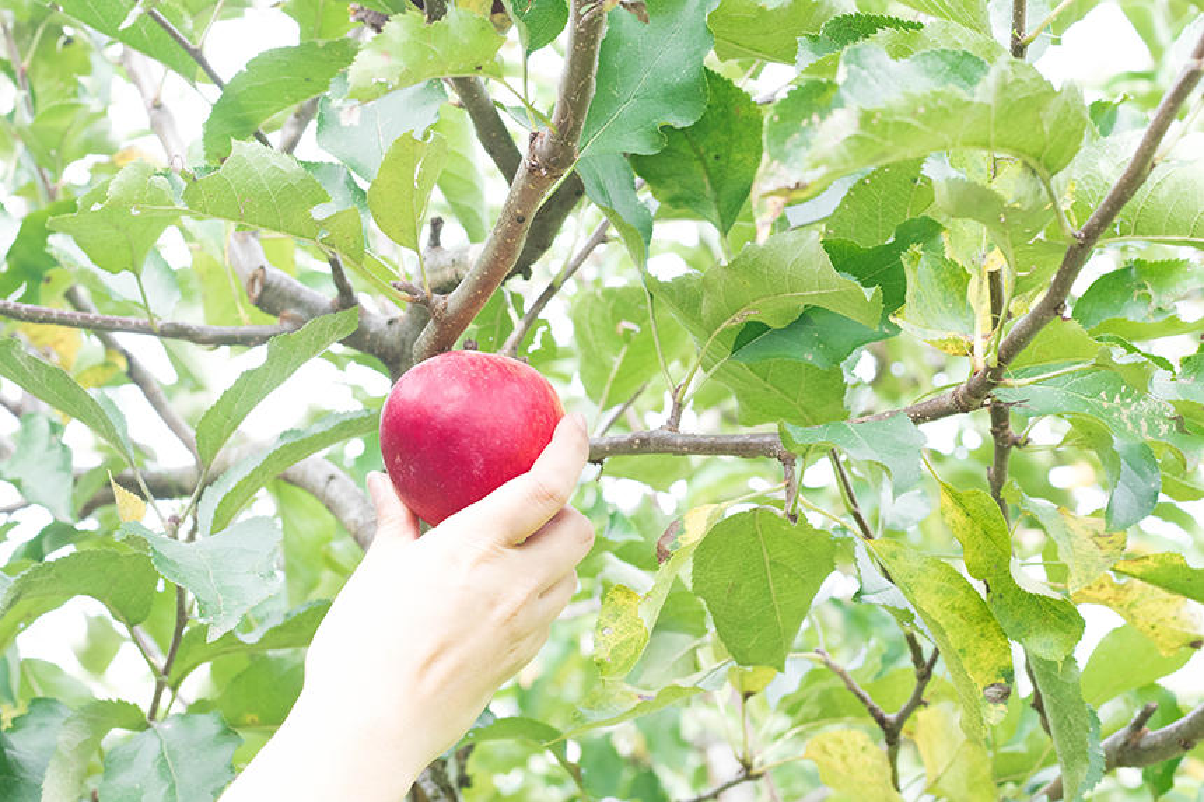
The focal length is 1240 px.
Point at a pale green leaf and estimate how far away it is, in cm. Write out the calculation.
Pixel: (956, 631)
Endpoints: (895, 540), (1003, 717)
Size in the image = sqrt((1003 - 895)^2 + (717 - 540)^2) = 207 px
Physical size: about 8.5 cm
Depth = focal length * physical size / size in the image = 1240 * 8.5 / 207 = 50.9 cm
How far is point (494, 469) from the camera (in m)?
0.543
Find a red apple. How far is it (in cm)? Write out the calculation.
Pixel: (464, 428)
Endpoints: (389, 477), (542, 377)
Size in the image = sqrt((542 - 389)^2 + (477 - 377)^2) = 183 px
Physical size: about 8.0 cm
Depth = focal length * physical size / size in the image = 1240 * 8.0 / 183 = 54.2 cm
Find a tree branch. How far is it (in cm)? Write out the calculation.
Pixel: (553, 289)
Endpoints: (501, 353), (608, 220)
Size in the image = sqrt((608 - 501)^2 + (353 - 220)^2) = 171 px
Physical size: about 9.2 cm
Depth = focal length * physical size / size in the image = 1240 * 9.2 / 171 = 66.7 cm
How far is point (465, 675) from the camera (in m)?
0.511
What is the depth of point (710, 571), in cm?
59.0
